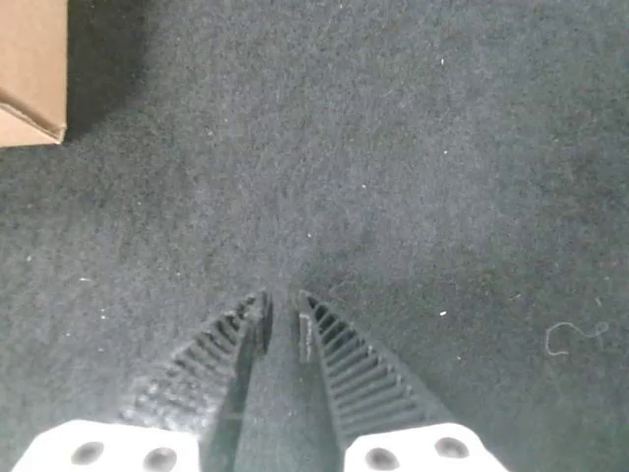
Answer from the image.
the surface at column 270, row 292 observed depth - 5.9 inches
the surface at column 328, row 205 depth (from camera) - 5.9 inches
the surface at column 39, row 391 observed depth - 5.9 inches
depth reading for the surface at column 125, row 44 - 6.3 inches
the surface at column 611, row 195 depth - 5.8 inches
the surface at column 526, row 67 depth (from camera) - 5.9 inches
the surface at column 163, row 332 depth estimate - 5.9 inches
